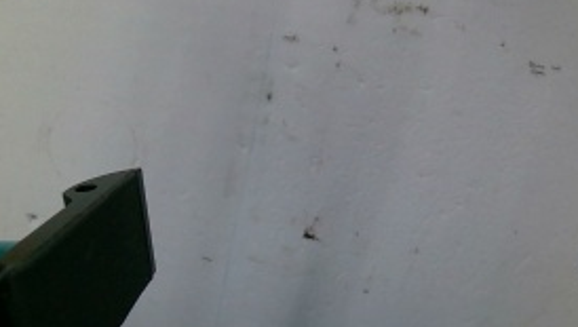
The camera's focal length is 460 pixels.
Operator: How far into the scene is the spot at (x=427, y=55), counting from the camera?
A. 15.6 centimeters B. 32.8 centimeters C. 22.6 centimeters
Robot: C.
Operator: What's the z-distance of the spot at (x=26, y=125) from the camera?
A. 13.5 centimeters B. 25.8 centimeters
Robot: B.
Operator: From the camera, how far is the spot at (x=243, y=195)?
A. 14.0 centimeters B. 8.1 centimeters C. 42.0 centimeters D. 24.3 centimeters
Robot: D.
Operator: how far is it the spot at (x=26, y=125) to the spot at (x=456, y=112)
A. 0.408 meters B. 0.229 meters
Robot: B.
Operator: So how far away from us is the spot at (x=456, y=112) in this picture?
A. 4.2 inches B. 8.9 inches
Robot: B.
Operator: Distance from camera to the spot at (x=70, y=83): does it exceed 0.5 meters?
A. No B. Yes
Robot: A.
